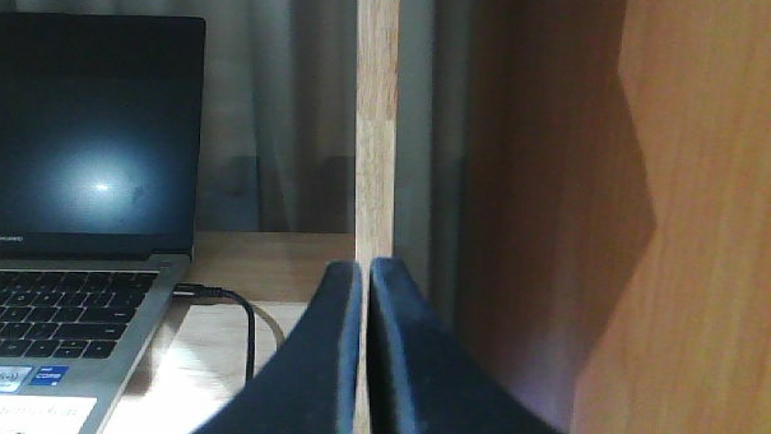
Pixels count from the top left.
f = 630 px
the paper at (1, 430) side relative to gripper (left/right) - left
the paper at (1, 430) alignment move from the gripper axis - left 20.0 cm, down 20.1 cm
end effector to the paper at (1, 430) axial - 17.1 cm
